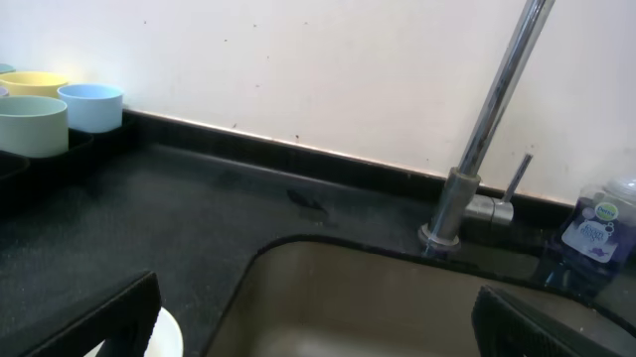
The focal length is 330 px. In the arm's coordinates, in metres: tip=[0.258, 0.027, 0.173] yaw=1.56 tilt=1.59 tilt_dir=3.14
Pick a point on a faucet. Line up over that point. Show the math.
Faucet: at (488, 139)
Where the gripper would land: below the image
Offset right in the image ≈ 0.185 m
Offset up in the image ≈ 0.268 m
Image right, in the arm's axes = (cos(yaw), sin(yaw)) = (cos(1.56), sin(1.56)) = (0.011, 1.000)
Image up, in the arm's axes = (-sin(yaw), cos(yaw)) = (-1.000, 0.011)
Move = offset right × image right + offset up × image up = 0.185 × (0.011, 1.000) + 0.268 × (-1.000, 0.011) = (-0.266, 0.188) m
Goal = tip + move = (0.258, 0.027) + (-0.266, 0.188) = (-0.008, 0.215) m
Distance to move = √((-0.266)² + 0.188²) = 0.326 m
Lined up before the move (within 0.02 m)? 0.326 ≥ 0.02, so no
